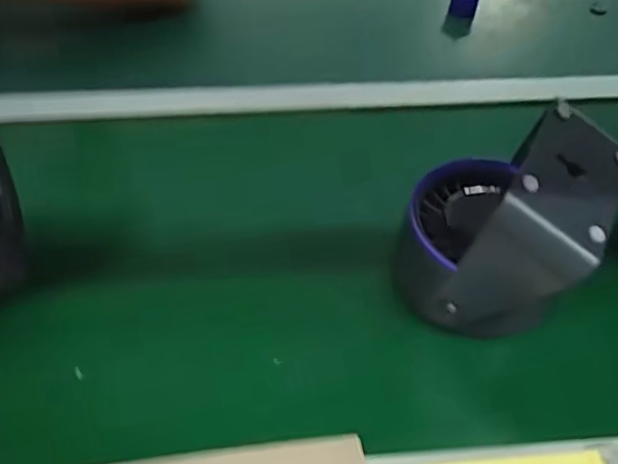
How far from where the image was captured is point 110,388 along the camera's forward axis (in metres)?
0.615

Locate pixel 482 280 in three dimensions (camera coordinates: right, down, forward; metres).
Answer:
(0.123, 0.036, 0.436)

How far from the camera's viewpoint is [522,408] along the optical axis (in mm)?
534

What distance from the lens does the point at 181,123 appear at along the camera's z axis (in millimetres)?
683

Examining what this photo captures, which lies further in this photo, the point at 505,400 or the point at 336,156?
the point at 336,156

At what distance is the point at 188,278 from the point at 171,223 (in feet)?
0.209

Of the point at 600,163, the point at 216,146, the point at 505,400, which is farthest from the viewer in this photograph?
the point at 216,146

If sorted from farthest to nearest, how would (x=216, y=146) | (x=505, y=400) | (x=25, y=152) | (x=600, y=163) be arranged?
(x=216, y=146)
(x=25, y=152)
(x=505, y=400)
(x=600, y=163)

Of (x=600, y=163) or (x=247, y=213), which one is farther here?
(x=247, y=213)

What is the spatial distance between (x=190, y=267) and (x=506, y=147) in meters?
0.349

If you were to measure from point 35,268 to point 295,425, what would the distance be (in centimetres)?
31.8

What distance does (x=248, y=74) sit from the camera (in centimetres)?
163.6

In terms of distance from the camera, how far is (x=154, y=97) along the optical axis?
2.258 feet

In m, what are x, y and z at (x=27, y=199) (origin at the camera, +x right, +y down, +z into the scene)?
(-0.290, -0.031, 0.622)

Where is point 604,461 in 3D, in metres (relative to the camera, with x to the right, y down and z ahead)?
(0.209, 0.163, 0.420)

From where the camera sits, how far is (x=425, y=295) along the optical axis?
1.590 feet

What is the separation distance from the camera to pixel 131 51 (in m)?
0.950

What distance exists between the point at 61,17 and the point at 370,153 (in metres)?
0.525

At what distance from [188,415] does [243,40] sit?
1188 mm

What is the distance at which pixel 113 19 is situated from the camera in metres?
0.918

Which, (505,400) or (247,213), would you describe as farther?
(247,213)

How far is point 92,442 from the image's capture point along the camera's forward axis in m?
0.590
